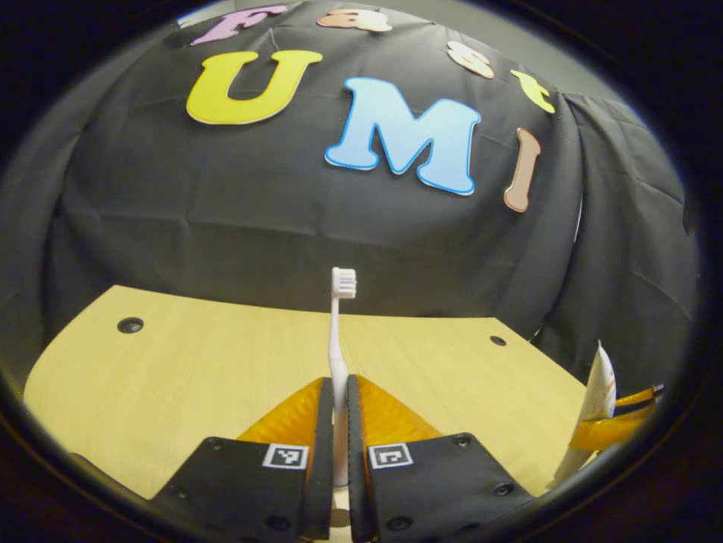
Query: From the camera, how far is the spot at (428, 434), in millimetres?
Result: 74 millimetres
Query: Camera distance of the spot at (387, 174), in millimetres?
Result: 543 millimetres
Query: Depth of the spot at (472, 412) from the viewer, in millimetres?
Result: 311 millimetres
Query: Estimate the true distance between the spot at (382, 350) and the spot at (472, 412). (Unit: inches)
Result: 9 inches
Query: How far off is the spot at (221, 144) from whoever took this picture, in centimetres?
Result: 41 centimetres
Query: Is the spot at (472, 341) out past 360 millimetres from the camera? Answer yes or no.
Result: yes
